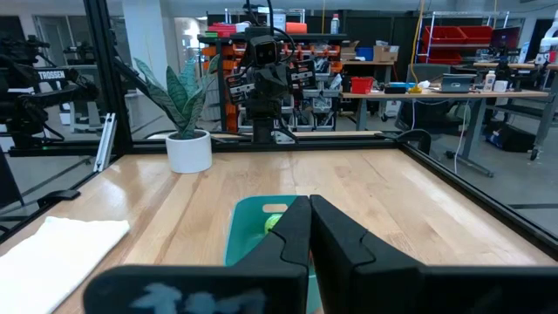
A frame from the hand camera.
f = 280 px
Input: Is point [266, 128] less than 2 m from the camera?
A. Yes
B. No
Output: A.
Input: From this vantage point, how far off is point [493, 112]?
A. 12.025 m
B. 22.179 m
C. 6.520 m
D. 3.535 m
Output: D.
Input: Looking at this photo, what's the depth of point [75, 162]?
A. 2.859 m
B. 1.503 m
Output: A.
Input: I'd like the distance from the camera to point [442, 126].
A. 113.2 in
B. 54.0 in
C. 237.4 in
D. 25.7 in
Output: A.
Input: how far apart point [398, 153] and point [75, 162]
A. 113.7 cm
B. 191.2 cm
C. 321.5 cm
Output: C.
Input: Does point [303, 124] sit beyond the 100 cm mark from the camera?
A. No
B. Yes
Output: B.
